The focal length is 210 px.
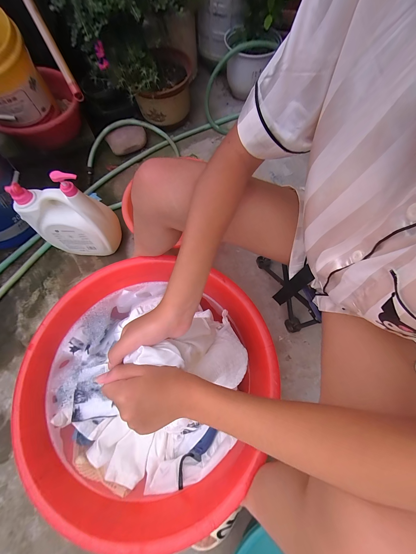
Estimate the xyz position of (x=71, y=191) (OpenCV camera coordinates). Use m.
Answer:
(-0.363, -0.229, 0.554)

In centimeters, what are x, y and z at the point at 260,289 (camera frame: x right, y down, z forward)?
(17.7, 4.2, 69.9)

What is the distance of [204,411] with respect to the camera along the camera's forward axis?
0.23 metres

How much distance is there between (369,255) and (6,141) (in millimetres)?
1386

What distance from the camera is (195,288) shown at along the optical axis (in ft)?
0.87

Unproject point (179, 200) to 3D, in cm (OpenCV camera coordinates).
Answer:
(-4.2, -11.0, 29.8)

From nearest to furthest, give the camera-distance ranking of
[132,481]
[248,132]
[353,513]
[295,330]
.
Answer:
1. [353,513]
2. [248,132]
3. [132,481]
4. [295,330]

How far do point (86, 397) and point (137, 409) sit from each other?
1.244 feet

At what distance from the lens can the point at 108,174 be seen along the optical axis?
895 mm

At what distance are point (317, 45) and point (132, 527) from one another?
736 mm

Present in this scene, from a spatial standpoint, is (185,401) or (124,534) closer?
(185,401)

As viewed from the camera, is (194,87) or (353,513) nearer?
(353,513)

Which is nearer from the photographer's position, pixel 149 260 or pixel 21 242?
pixel 149 260

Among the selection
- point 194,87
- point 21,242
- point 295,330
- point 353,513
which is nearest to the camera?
point 353,513

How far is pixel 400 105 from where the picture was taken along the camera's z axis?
0.17 meters

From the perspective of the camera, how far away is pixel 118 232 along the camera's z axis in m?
0.74

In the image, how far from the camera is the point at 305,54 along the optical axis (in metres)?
0.18

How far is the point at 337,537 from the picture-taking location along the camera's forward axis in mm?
171

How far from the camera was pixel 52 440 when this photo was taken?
0.47m

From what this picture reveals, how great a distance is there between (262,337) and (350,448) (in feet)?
1.02

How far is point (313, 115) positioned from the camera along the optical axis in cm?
21.4

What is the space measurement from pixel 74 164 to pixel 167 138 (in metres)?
0.53

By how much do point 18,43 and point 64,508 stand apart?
48.01 inches
